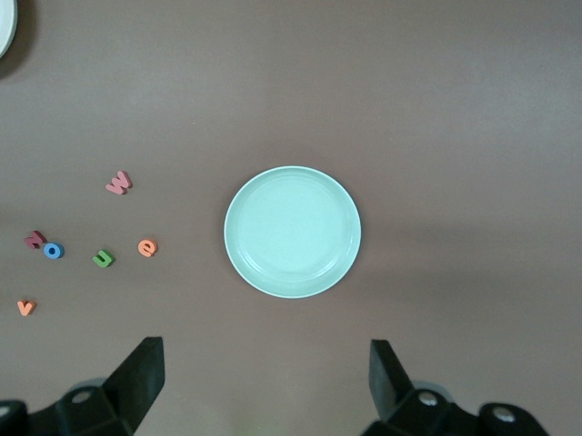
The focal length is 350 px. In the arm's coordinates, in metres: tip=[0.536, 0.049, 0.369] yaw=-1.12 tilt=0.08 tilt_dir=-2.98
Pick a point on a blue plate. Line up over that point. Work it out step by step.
Blue plate: pixel (292, 222)
Spot straight below the gripper: (289, 212)
Gap right in the picture ≈ 0.005 m
Gap up in the picture ≈ -0.016 m
Picture right, in the arm's axes = (cos(yaw), sin(yaw)) = (cos(-1.12), sin(-1.12)) = (0.436, -0.900)
Picture up, in the arm's axes = (-sin(yaw), cos(yaw)) = (0.900, 0.436)
Move = gap right × picture right + gap up × picture up = 0.005 × (0.436, -0.900) + (-0.016) × (0.900, 0.436) = (-0.012, -0.011) m
New position = tip + move = (0.536, 0.049) + (-0.012, -0.011) = (0.524, 0.038) m
Distance to move = √((-0.012)² + (-0.011)²) = 0.016 m
Lined up already (within 0.02 m)? 0.016 < 0.02, so yes
